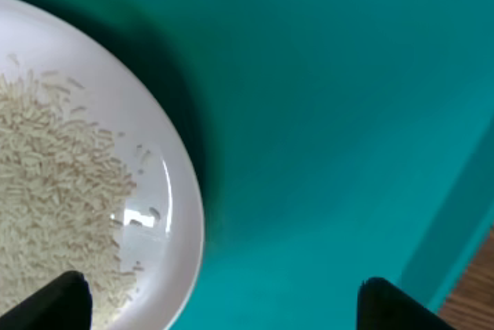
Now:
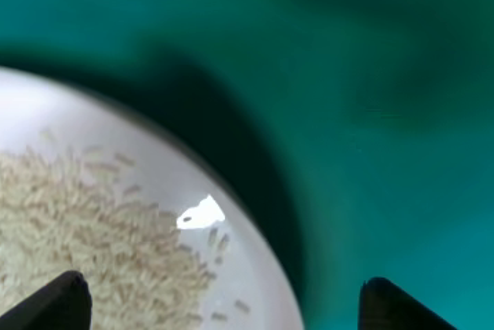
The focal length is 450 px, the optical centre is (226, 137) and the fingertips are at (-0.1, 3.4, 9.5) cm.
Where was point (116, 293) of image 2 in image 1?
[55, 195]
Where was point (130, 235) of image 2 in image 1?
[72, 147]
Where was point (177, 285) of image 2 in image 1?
[105, 191]
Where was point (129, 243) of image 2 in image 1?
[70, 153]
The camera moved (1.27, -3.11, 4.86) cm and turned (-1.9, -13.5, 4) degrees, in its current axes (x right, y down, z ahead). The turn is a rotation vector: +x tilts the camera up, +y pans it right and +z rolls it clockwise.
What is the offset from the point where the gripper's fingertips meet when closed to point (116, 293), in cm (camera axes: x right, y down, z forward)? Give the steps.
In image 1: (55, 195)
Lens distortion: small
Without the rotation = (55, 195) rotated by (1.9, 13.5, -4) degrees = (172, 184)
Disparity in y = 184 - 293 = -109 px
Pixels from centre = 184 - 137 = 47 px
Depth = (focal length × move down - pixels from centre × move ahead) / disparity = (450 × (-3.11) - 47 × 4.86) / (-109) = (-1399.5 - 228.42) / (-109) = -1627.92 / (-109) = 14.9 cm
Right of the camera = (x - centre x) × depth / focal length = (116 - 226) × 14.9 / 450 = -3.6 cm
Down from the camera = (y - centre y) × depth / focal length = (293 - 137) × 14.9 / 450 = 5.2 cm
From the fingertips = (right, down, depth) - fingertips = (-3.6, 5.2, 14.9) - (-0.1, 3.4, 9.5) = (-3.5, 1.8, 5.4) cm
Would the fingertips close on that exact spot? no
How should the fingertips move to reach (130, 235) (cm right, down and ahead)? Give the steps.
In image 1: (72, 147)
Lens distortion: small
Without the rotation = (72, 147) rotated by (1.9, 13.5, -4) degrees = (184, 138)
Disparity in y = 138 - 235 = -97 px
Pixels from centre = 138 - 137 = 1 px
Depth = (focal length × move down - pixels from centre × move ahead) / disparity = (450 × (-3.11) - 1 × 4.86) / (-97) = (-1399.5 - 4.86) / (-97) = -1404.36 / (-97) = 14.5 cm
Right of the camera = (x - centre x) × depth / focal length = (130 - 226) × 14.5 / 450 = -3.1 cm
Down from the camera = (y - centre y) × depth / focal length = (235 - 137) × 14.5 / 450 = 3.2 cm
From the fingertips = (right, down, depth) - fingertips = (-3.1, 3.2, 14.5) - (-0.1, 3.4, 9.5) = (-3.0, -0.2, 5.0) cm
Would the fingertips close on that exact spot? no
